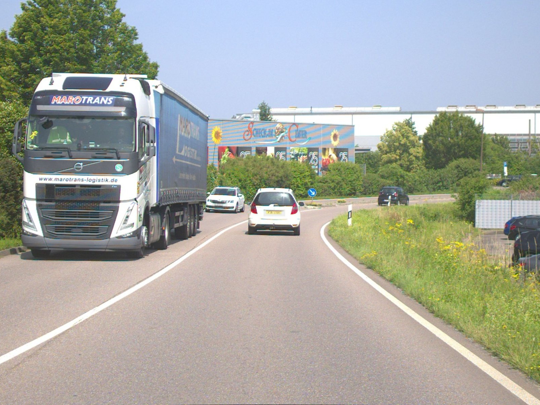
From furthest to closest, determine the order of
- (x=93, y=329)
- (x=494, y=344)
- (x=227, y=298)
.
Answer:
(x=227, y=298)
(x=93, y=329)
(x=494, y=344)

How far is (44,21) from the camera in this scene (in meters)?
47.0

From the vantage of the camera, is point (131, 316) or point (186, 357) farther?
point (131, 316)

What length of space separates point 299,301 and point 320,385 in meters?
6.70

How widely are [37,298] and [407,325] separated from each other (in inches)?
219

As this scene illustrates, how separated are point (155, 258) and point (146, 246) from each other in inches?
32.0

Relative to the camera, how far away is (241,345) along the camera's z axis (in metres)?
11.3

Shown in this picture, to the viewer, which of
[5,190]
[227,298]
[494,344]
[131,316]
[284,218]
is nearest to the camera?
[494,344]

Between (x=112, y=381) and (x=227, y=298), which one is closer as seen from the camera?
(x=112, y=381)

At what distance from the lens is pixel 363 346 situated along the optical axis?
36.7ft

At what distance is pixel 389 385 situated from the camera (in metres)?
9.01

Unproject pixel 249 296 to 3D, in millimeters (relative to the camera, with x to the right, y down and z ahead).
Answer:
(-288, 1323, 16404)

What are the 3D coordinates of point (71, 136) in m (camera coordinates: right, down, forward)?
(-4.31, -1.41, 25.05)

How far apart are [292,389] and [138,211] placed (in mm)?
15530

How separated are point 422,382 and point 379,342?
2435 mm

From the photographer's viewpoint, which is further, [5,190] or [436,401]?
[5,190]

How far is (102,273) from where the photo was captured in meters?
20.5

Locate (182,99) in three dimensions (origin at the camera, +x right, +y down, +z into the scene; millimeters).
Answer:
(-2196, -2576, 29127)

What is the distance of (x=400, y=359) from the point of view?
1022 centimetres

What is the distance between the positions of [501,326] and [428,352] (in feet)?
3.78

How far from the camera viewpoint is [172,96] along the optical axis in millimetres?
26976

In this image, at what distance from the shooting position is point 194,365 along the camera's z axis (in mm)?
9949

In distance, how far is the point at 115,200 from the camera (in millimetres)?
23937
